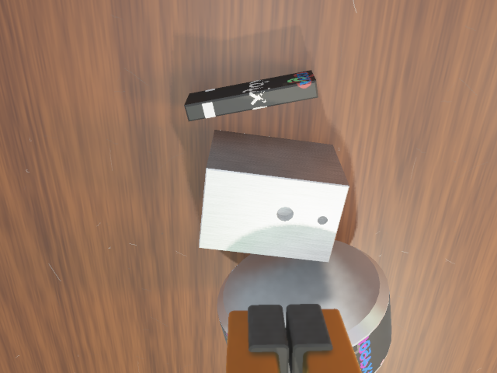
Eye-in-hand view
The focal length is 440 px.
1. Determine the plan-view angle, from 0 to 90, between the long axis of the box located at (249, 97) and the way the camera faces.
78°
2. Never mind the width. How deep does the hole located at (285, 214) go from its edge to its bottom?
0.005 metres
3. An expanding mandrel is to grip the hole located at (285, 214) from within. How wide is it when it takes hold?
0.008 metres
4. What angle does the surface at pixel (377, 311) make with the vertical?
25°
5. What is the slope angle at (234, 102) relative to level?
0°
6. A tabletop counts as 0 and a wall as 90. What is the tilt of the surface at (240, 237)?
0°
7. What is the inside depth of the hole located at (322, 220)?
0.004 metres
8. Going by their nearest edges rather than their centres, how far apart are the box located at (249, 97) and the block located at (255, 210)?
0.013 metres
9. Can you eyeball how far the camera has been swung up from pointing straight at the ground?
28°
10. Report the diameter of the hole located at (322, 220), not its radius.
0.005 metres
